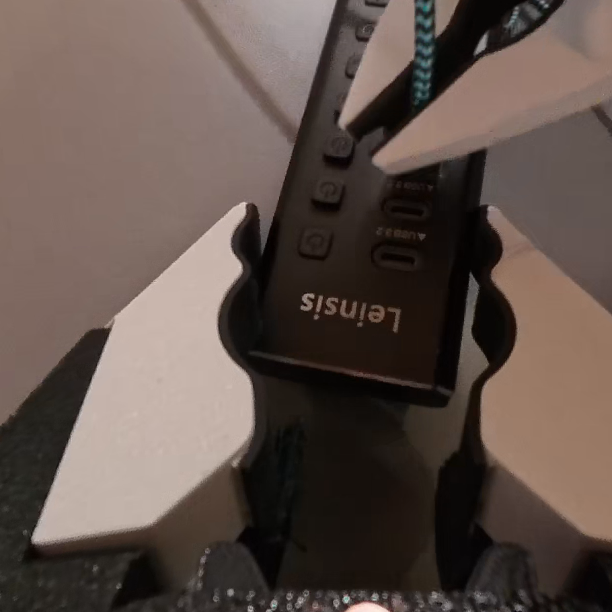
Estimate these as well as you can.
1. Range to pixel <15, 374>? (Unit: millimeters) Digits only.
139
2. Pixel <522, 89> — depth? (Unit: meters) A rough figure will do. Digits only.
0.09
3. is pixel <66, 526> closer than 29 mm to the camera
no
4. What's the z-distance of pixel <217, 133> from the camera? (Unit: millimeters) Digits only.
162
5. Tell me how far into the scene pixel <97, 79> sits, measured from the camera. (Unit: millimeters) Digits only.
161
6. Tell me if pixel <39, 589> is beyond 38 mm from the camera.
yes
